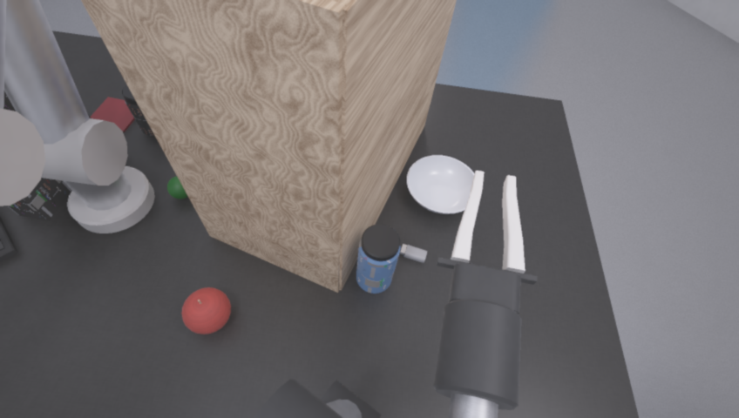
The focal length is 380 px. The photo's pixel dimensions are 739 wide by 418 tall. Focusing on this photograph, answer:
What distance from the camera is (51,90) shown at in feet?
1.642

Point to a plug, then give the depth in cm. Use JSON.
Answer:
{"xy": [413, 252], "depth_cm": 67.5}

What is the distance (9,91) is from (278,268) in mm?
428

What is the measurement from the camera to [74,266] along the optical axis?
0.635m

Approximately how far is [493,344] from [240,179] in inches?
13.41

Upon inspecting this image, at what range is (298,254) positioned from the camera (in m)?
0.585

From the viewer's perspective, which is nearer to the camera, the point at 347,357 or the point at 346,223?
the point at 346,223

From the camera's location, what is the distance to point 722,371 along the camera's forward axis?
1.292 metres

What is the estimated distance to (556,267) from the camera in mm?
696

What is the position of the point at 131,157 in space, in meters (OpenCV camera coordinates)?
(-0.478, -0.104, 0.771)

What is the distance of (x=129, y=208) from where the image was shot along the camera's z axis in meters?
0.664

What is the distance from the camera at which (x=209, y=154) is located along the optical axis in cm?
45.9

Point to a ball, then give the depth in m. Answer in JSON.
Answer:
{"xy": [176, 188], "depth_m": 0.691}

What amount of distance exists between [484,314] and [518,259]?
0.081 m

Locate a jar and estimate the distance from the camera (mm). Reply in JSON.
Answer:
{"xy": [377, 258], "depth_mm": 539}

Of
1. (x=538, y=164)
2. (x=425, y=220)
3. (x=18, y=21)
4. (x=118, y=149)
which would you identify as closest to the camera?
(x=18, y=21)

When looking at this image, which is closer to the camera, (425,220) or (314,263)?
(314,263)

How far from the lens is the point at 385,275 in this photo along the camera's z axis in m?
0.586

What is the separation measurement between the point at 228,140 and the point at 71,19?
2.485m

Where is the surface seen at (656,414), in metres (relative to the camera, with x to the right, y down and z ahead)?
(0.897, 0.644, 1.201)

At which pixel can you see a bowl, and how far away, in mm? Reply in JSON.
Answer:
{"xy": [440, 184], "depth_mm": 782}
